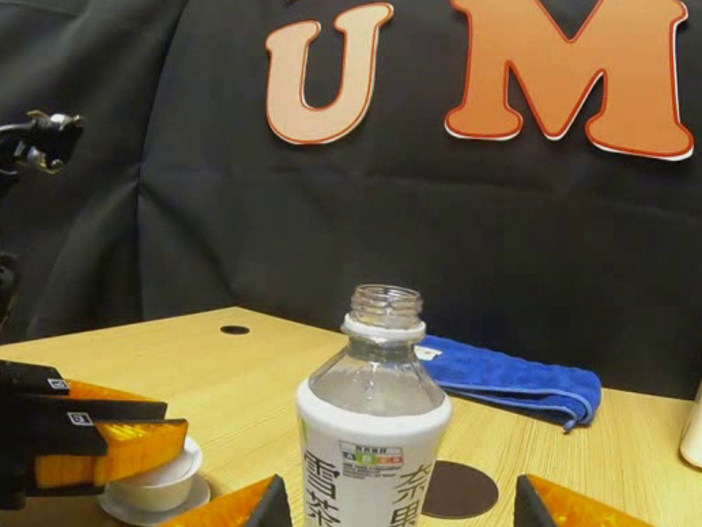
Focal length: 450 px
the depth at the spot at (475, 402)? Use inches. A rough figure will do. 19
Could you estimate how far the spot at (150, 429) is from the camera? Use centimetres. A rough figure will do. 22
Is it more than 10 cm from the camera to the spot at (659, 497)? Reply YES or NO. YES
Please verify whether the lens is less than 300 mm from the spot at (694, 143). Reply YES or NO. NO
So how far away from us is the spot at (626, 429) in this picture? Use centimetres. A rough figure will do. 40
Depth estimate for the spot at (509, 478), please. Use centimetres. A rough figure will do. 32
